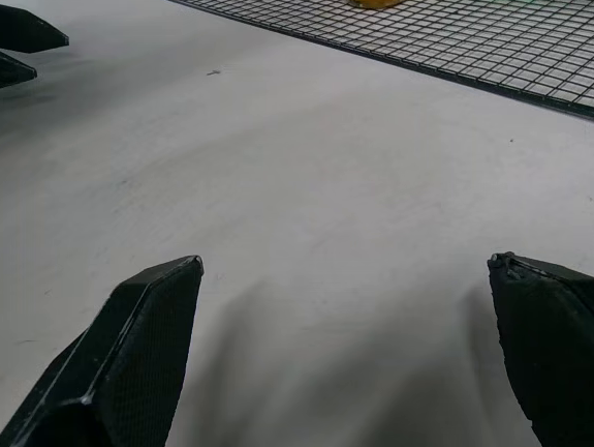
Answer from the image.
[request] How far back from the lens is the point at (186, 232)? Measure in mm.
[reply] 155 millimetres.
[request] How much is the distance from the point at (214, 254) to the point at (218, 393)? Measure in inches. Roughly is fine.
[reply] 2 inches.
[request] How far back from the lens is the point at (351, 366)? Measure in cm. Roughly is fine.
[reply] 11 centimetres.
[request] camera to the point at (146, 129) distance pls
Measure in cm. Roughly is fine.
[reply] 22 centimetres.
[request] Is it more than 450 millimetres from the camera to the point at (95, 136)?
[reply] No.
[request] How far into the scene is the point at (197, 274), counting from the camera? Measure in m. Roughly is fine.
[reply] 0.10 metres.
